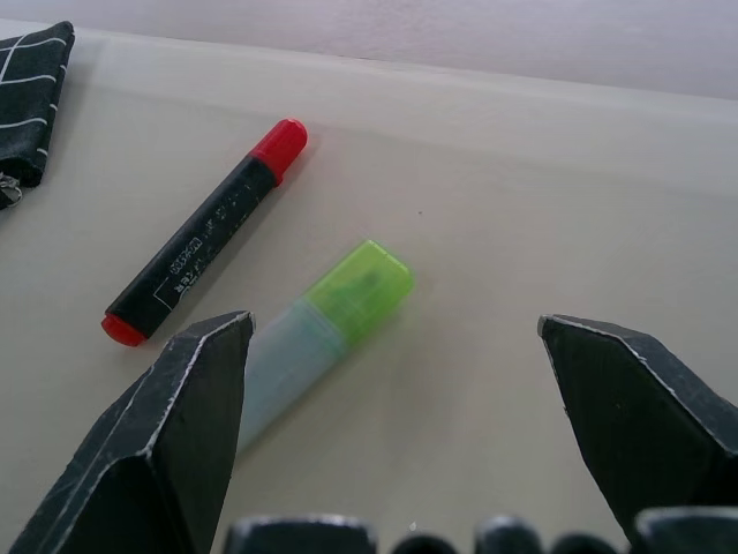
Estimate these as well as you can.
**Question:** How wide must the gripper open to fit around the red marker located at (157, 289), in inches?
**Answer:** 0.7 in

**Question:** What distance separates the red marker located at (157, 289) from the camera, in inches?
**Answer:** 6.9 in

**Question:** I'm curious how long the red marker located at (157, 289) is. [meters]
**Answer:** 0.121 m

